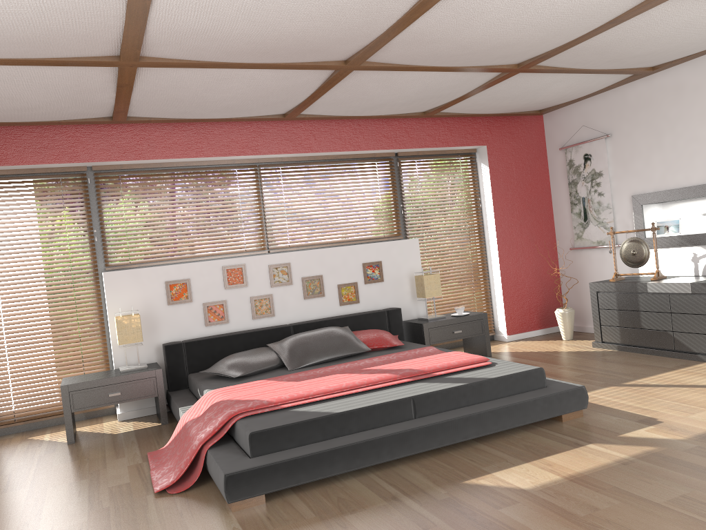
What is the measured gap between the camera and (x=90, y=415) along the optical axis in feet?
16.8

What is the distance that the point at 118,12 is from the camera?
2840 millimetres

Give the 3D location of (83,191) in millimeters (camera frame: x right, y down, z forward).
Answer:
(-2250, -614, 5110)

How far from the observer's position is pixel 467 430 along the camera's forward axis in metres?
3.32

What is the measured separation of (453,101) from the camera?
17.7ft

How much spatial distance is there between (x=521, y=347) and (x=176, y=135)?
384 centimetres

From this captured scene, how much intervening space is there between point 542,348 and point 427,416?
9.66 ft

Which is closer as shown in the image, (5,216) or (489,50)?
(489,50)

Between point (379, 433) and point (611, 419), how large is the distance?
142 cm

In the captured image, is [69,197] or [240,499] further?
[69,197]

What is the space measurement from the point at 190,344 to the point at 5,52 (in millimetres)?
2564

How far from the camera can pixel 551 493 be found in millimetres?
2652

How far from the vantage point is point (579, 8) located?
3421 mm

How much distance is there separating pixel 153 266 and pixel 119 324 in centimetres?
81

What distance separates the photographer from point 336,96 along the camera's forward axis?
15.7 ft

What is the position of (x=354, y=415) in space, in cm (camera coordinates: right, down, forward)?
(1, 79, 323)

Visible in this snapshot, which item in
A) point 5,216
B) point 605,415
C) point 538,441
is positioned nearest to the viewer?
point 538,441

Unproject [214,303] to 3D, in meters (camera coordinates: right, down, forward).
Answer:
(-1.18, 0.33, 5.22)

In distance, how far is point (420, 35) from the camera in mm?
3582

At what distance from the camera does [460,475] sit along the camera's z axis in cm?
298

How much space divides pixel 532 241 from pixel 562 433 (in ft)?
11.8

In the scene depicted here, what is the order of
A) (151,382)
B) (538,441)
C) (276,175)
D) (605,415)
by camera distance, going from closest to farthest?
(538,441), (605,415), (151,382), (276,175)

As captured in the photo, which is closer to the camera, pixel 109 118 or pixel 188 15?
pixel 188 15
